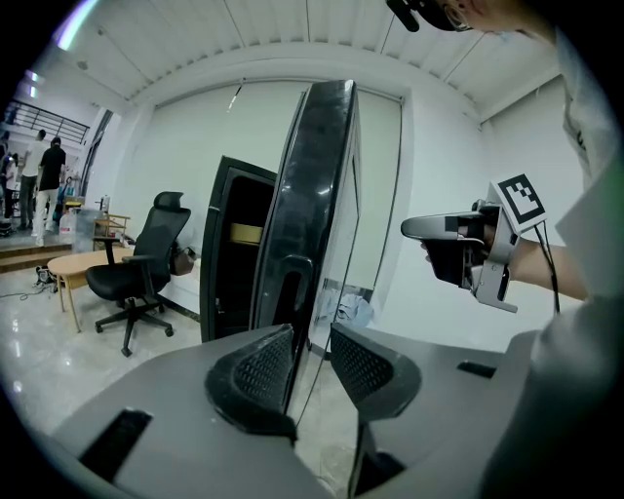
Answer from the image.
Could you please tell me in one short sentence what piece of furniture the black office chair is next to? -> The black office chair is next to a light wooden table.
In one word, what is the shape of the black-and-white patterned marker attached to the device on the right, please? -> Square
Measure the straight-line distance from the spot at 366,298 to the door near 317,196. (in centimetres) -> 132.8 cm
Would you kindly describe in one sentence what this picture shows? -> A fisheye view of a bright white room shows gripper jaws in front of a tall, dark, glossy panel, with another hand-held gripper device on the right, an office chair and a wooden table on the left, and people in the background.
am i right that the spot at 214,223 is further from camera than the door near 317,196 -> Yes
Give me the range from the camera to the spot at 301,194. (in centimetres) -> 8.7 cm
